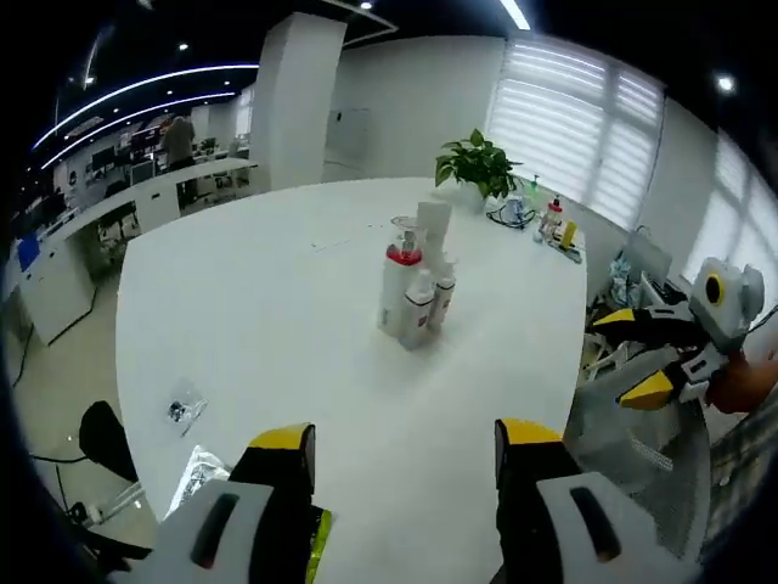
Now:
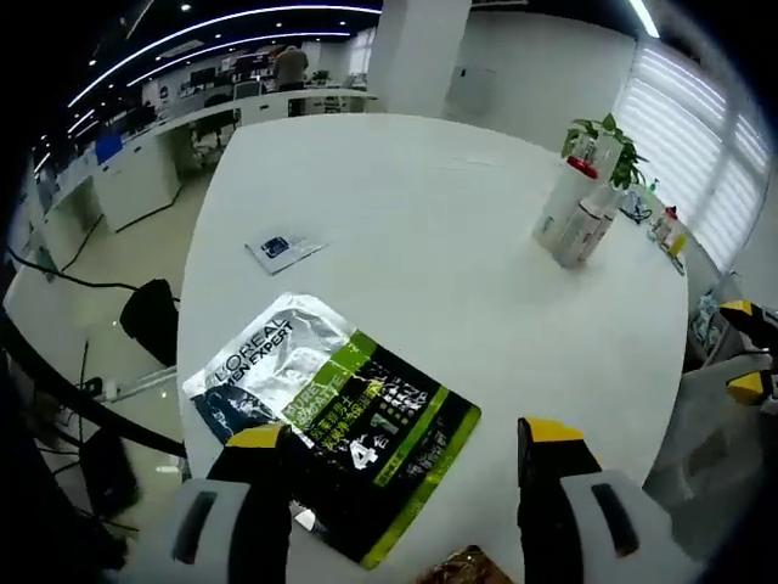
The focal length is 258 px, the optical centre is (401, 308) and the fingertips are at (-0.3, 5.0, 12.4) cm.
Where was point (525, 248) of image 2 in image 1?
[375, 341]
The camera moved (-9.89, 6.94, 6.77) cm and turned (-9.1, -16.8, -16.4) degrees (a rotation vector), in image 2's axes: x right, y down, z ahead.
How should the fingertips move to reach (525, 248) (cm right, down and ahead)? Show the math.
Match in image 1: (375, 341)
Lens distortion: too large to triangulate
Depth ≈ 28.1 cm
Right of the camera ≈ 15.1 cm
Down from the camera ≈ -7.3 cm
Offset = (right, down, depth) − fingertips = (15.1, -7.3, 28.1) − (-0.3, 5.0, 12.4) = (15.4, -12.3, 15.7) cm
Between the fingers? no
